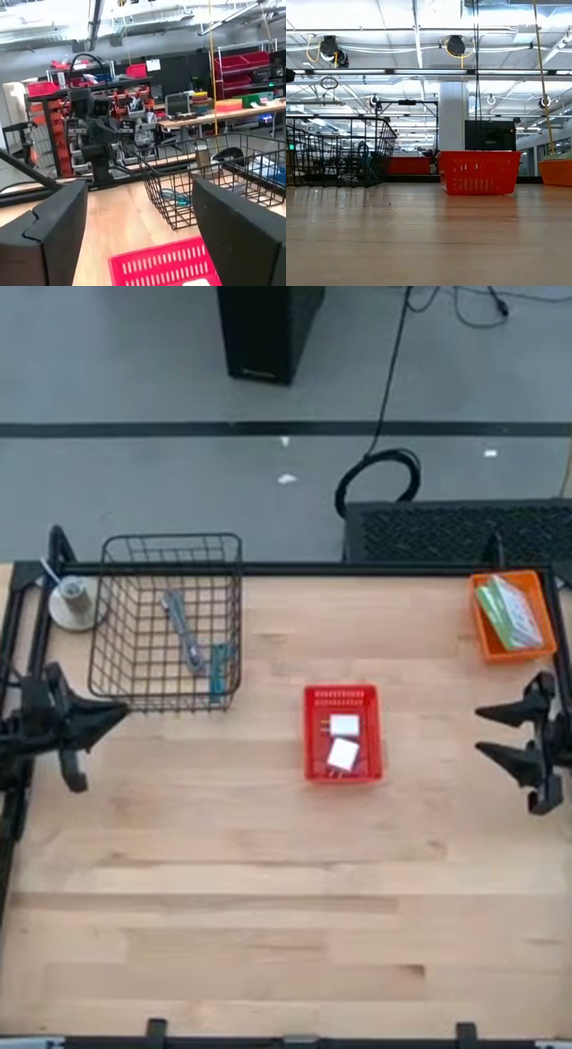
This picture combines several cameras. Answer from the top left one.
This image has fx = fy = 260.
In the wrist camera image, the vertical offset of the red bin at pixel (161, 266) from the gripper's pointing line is 21.6 cm down.
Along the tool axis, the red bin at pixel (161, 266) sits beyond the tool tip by 16.8 cm.
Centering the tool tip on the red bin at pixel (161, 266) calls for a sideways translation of 5.2 cm right.
